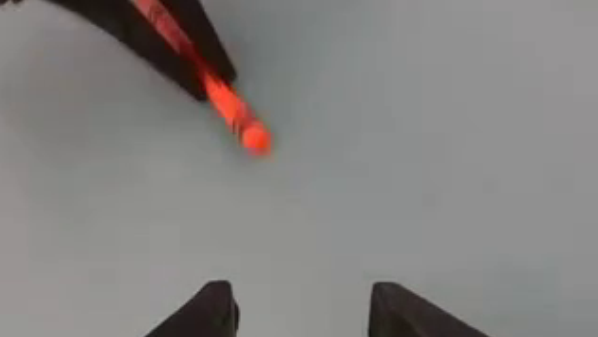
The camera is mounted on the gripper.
Operator: distance camera pixel (231, 254)
Report lengths in meters. Just the number.
Robot: 0.195
Operator: pixel (279, 46) further from lens than pixel (371, 273)
(yes/no)
Robot: yes
Operator: the camera and pixel (224, 103) more than 0.1 m apart? (yes/no)
Robot: yes
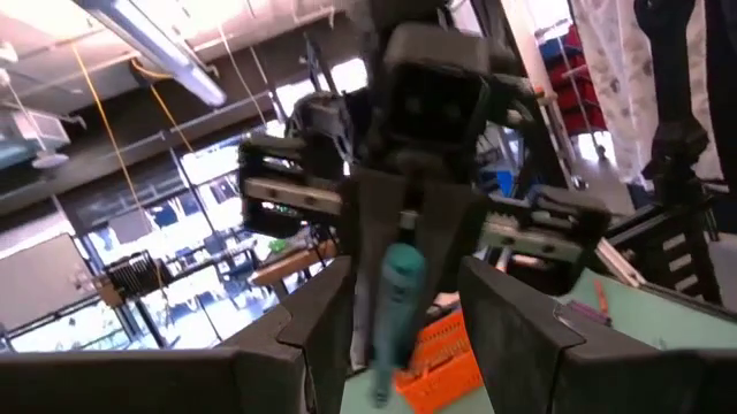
Operator: distance camera pixel (598, 219)
Report lengths in meters. Just the number.
Robot: 0.192
Operator: pixel (689, 87) further from lens than pixel (326, 43)
(yes/no)
Robot: no
Operator: the camera and pixel (407, 37) more than 0.1 m apart? (yes/no)
Robot: yes
